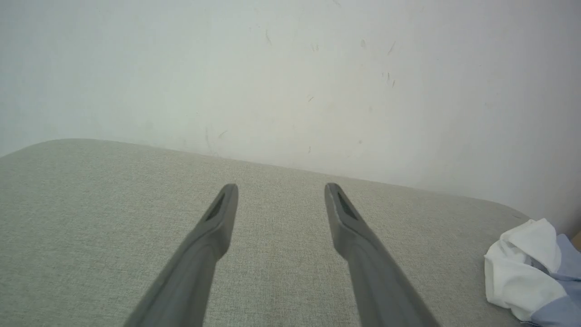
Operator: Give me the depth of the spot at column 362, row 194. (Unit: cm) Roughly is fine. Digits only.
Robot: 39
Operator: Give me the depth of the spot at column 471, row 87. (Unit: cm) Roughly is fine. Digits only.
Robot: 53
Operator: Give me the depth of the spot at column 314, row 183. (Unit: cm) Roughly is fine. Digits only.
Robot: 39
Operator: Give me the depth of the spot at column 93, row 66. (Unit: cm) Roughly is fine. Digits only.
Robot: 48
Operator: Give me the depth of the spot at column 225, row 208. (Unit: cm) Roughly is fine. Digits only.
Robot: 9
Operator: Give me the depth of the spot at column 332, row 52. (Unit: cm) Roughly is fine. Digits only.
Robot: 48
